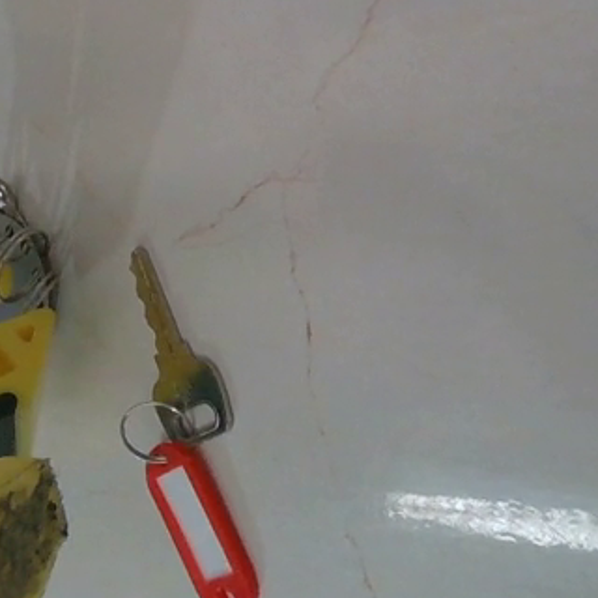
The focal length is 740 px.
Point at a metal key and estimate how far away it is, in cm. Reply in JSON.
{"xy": [191, 384], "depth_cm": 18.5}
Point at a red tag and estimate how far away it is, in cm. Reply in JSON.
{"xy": [184, 486], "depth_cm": 18.9}
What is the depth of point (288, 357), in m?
0.170
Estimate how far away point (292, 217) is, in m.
0.164
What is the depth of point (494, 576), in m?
0.147
